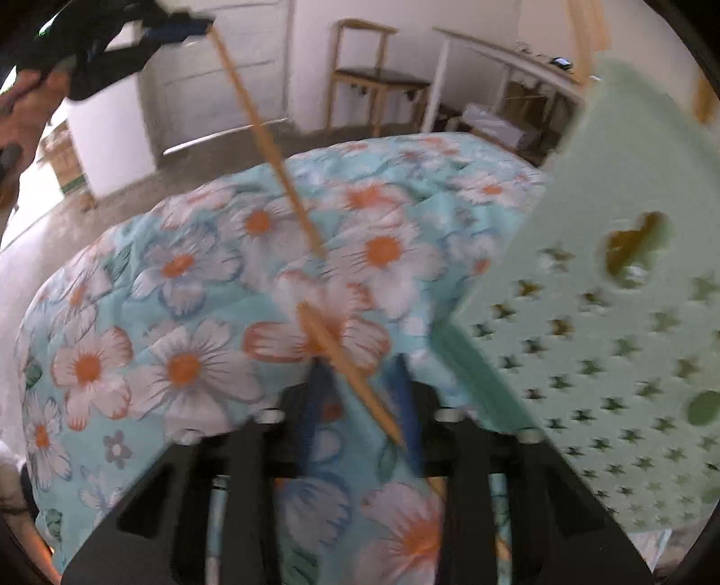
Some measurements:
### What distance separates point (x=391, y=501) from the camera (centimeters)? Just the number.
9.1

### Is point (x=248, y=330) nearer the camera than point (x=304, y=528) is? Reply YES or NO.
NO.

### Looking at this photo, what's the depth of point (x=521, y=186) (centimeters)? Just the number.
22.4

